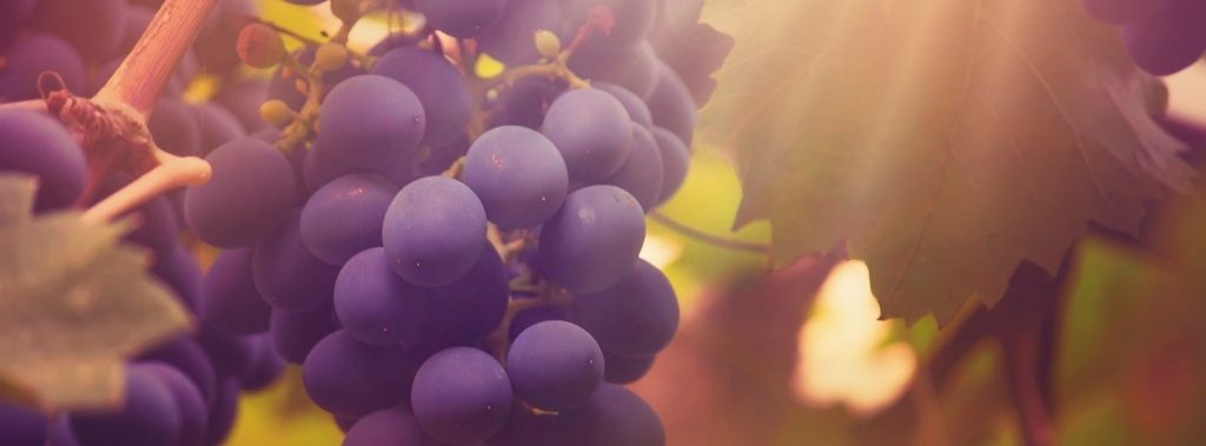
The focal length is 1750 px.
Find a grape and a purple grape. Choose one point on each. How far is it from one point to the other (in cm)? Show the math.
Grape: pixel (355, 375), depth ≈ 25.2 cm
Purple grape: pixel (242, 194), depth ≈ 25.3 cm
Gap in the image plane ≈ 3.1 cm
Depth gap = 25.3 - 25.2 = 0.1 cm
Total distance = sqrt(gap in the image plane^2 + depth gap^2) = sqrt(3.1^2 + 0.1^2) = 3.1 cm
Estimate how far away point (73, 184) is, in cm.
23.1
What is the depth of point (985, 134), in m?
0.285
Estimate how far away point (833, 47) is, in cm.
28.8
